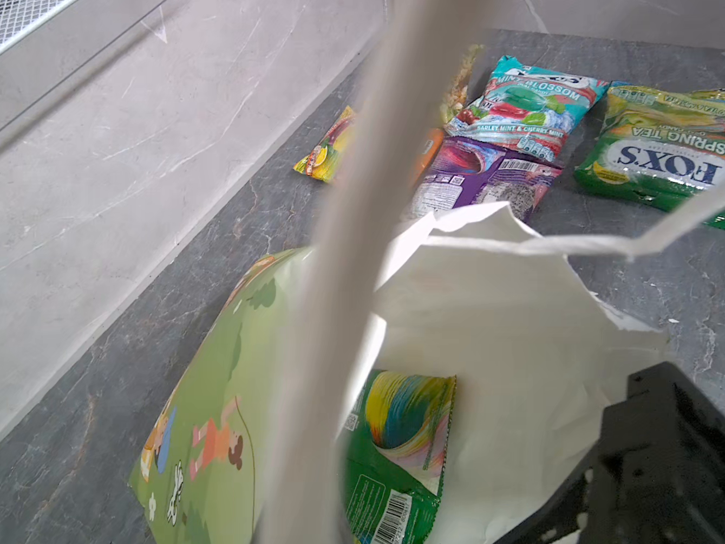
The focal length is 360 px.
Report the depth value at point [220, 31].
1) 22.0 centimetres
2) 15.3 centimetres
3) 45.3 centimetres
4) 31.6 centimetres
3
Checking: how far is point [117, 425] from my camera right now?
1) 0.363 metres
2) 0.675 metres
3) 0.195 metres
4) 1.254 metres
1
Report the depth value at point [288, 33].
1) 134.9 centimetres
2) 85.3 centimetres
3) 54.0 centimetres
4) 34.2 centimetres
3
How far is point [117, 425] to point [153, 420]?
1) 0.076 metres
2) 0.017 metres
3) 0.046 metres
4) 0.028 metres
3
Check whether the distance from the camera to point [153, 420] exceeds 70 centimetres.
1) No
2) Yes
1
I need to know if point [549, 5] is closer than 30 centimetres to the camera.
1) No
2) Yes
1
